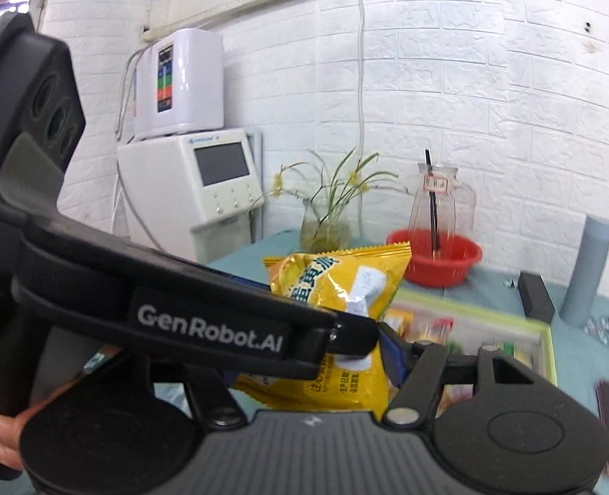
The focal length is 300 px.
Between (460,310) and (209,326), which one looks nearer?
(209,326)

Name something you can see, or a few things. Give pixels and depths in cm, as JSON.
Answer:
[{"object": "white machine", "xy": [209, 179], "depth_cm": 68.7}, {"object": "green box", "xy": [546, 346], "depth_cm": 21.6}]

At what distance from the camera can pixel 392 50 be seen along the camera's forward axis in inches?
21.69

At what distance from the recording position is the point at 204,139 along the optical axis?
2.220ft

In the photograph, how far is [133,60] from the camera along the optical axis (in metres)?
0.68

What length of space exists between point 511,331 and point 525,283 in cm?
26.0

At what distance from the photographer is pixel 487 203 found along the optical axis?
553mm

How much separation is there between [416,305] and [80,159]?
1073 millimetres

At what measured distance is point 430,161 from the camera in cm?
53.6

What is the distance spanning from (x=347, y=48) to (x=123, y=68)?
80.9 cm

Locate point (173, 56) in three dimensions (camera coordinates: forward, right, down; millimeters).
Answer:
(598, -332, -480)

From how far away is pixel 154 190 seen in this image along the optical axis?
750 millimetres

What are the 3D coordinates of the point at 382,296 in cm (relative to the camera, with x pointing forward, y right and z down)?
(13.7, 3.7, 2.3)

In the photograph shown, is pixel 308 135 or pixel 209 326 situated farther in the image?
pixel 308 135

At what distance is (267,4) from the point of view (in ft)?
2.12

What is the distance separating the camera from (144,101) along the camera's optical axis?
0.71m

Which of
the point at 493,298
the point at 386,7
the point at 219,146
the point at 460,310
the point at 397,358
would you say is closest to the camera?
the point at 397,358

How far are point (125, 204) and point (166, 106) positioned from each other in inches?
15.87
